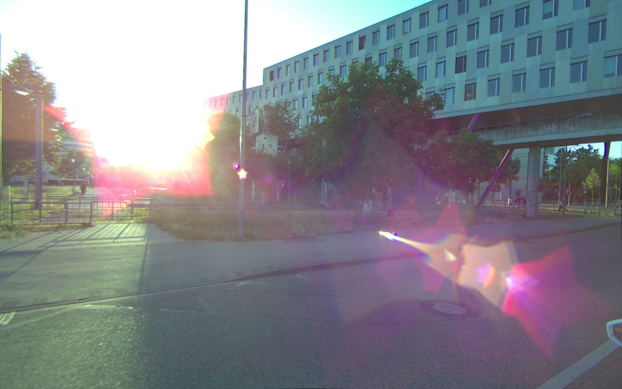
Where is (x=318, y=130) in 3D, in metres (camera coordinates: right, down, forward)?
(0.22, -3.00, 14.99)

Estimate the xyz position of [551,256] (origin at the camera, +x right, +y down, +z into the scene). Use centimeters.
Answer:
(622, 150, 834)

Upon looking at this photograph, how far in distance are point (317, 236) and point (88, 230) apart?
21.9ft

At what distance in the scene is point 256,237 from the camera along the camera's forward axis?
9.14 meters

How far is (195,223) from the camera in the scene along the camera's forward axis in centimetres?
1192

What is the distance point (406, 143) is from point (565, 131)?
52.2 ft

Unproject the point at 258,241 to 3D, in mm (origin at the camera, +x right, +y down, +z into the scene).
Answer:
(-1490, 1156, 8640)

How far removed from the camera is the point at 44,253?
6.31m

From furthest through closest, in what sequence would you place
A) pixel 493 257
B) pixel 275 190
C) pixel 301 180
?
pixel 275 190, pixel 301 180, pixel 493 257

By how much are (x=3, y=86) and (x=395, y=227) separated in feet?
48.5

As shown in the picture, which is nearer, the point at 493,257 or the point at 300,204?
the point at 493,257

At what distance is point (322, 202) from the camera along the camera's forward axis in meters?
28.4

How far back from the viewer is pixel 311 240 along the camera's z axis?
910 cm

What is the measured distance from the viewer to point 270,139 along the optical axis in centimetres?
4627

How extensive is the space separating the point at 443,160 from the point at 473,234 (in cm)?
928

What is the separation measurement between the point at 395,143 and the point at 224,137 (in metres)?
43.3

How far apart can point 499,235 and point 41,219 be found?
676 inches

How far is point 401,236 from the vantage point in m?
10.5

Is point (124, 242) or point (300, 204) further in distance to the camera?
point (300, 204)

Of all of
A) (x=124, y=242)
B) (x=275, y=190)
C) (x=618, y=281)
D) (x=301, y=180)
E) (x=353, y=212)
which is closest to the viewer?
(x=618, y=281)

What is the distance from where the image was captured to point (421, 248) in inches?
346

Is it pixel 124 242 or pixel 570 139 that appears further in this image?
pixel 570 139

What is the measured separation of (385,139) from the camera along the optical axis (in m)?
14.7
